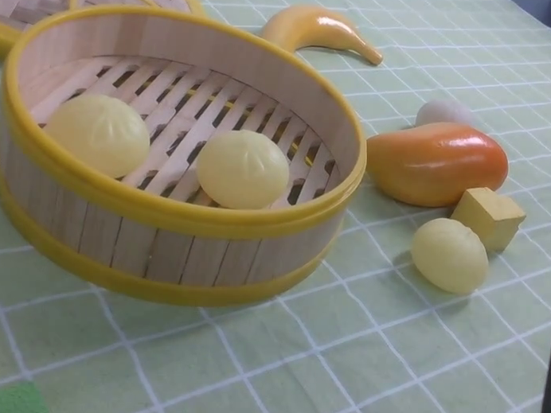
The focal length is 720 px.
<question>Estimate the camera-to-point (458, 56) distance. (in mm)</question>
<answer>851</answer>
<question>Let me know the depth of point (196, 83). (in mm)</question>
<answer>535</answer>
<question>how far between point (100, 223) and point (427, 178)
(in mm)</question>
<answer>253</answer>
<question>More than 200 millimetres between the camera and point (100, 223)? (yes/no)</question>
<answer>yes</answer>
